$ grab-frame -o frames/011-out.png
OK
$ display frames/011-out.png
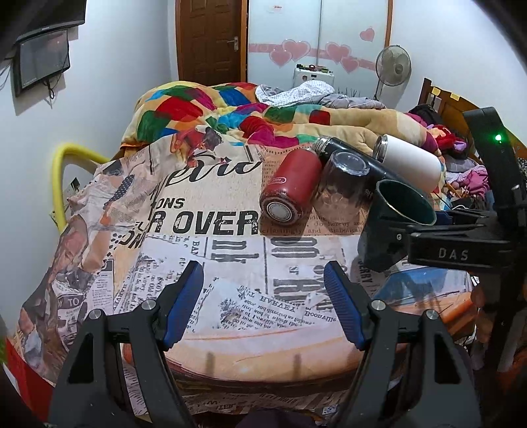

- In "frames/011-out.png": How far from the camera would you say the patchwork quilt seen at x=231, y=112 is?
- 79 cm
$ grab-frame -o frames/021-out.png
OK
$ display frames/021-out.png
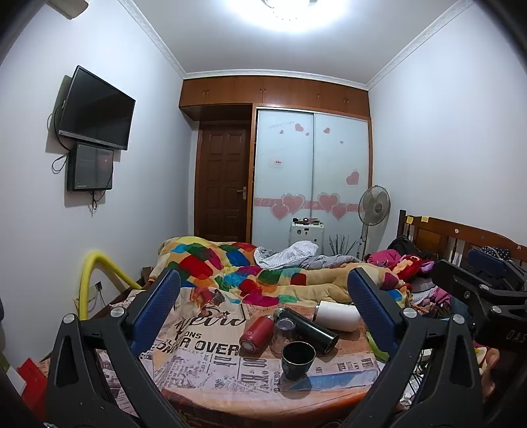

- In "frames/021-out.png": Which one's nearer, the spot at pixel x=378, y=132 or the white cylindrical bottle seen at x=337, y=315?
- the white cylindrical bottle seen at x=337, y=315
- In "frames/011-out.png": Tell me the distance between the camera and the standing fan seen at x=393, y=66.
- 112 cm
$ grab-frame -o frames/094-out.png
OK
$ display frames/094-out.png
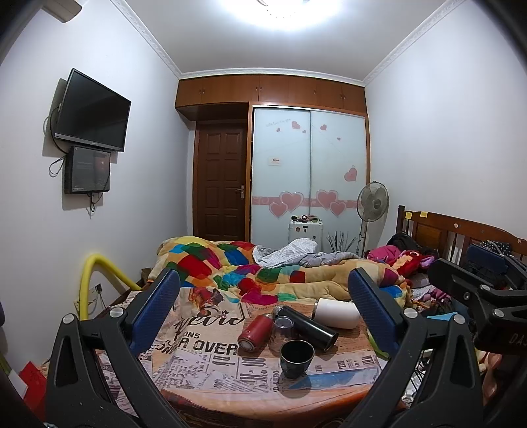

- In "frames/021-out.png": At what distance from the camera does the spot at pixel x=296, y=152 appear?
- 236 cm
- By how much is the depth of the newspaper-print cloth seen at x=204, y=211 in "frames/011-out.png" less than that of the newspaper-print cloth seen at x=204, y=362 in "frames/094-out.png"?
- 10 cm
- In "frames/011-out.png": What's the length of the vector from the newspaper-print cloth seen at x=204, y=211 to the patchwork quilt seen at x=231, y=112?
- 66 cm
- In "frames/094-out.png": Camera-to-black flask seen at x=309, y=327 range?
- 46 cm
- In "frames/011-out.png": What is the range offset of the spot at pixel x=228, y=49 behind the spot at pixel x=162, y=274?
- 167 cm
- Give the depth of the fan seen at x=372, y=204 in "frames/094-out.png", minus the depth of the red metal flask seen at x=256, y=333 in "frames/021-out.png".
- 141 cm
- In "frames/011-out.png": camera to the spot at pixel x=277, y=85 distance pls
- 181 cm
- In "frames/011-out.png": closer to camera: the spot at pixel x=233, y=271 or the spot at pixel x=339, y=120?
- the spot at pixel x=233, y=271
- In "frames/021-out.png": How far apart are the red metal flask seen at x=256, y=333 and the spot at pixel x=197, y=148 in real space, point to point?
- 298 cm
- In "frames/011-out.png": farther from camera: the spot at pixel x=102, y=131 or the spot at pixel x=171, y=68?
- the spot at pixel x=171, y=68
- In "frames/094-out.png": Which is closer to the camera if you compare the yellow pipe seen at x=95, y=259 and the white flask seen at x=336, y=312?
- the white flask
